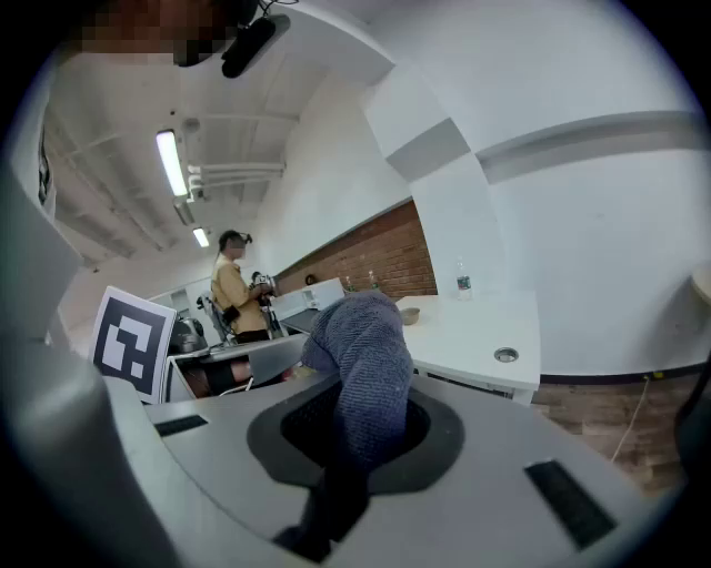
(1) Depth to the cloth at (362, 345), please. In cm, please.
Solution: 8.4
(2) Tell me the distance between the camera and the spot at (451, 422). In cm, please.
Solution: 4.7
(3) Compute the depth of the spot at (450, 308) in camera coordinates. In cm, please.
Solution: 73.5
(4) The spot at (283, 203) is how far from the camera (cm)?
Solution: 231.7
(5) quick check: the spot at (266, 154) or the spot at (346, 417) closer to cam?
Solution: spot at (346, 417)
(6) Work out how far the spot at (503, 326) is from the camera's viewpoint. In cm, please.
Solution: 44.5
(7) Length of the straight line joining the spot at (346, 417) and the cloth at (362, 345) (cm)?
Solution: 3.6
